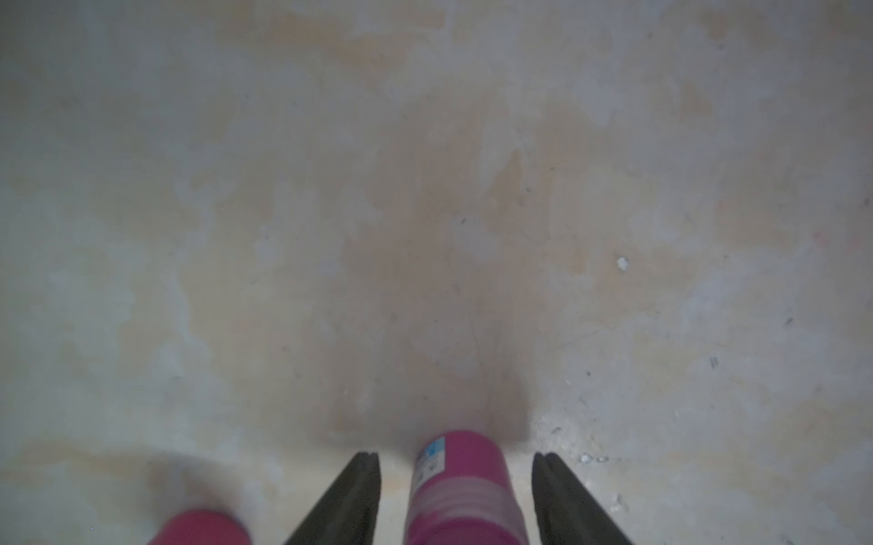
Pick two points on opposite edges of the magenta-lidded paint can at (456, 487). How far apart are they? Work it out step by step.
Real span ≈ 3.0 cm
Endpoints: (411, 487), (511, 487)
Span in pixels = 511 - 411 = 100 px
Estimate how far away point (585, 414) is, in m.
0.101
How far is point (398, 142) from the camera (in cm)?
8.6
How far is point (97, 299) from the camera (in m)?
0.094
